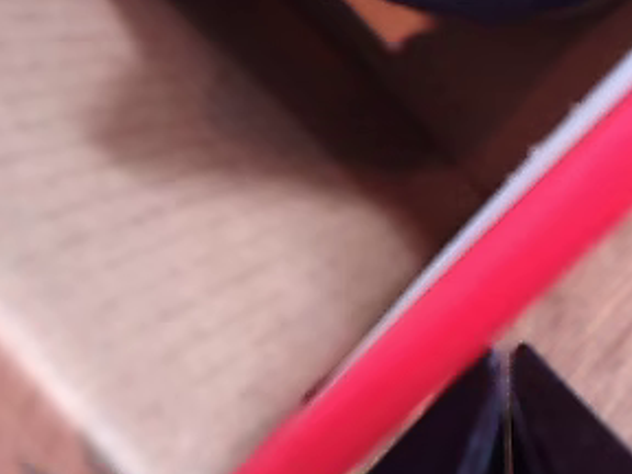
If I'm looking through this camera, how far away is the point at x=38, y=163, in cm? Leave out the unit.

11

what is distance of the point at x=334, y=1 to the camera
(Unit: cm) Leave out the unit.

19

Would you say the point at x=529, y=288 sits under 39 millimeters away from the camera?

no

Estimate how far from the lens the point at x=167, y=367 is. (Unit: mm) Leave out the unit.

98

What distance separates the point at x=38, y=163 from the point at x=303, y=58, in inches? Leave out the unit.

3

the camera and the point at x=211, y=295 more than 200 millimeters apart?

no

